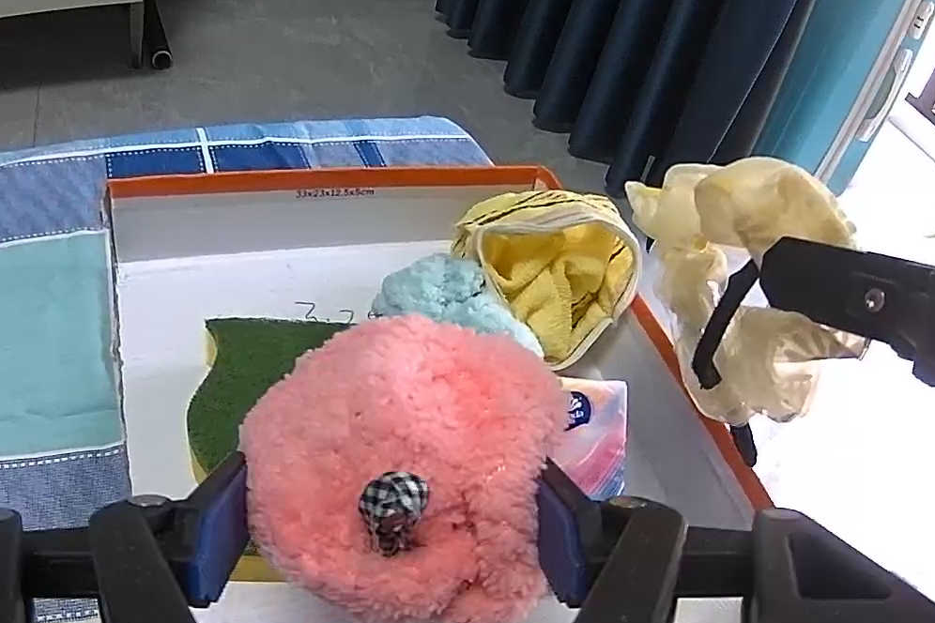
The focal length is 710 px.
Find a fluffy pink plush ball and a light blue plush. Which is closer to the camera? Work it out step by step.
Fluffy pink plush ball: pixel (400, 419), depth ≈ 12.9 cm
Light blue plush: pixel (437, 283), depth ≈ 24.4 cm
Comparison: 12.9 < 24.4
Closer: fluffy pink plush ball
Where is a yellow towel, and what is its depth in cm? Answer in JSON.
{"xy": [564, 269], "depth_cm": 26.7}
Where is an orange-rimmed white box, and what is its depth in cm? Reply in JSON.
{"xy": [165, 250], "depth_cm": 28.9}
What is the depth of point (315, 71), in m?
1.14
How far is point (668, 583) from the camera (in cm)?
7.8
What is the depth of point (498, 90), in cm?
122.1
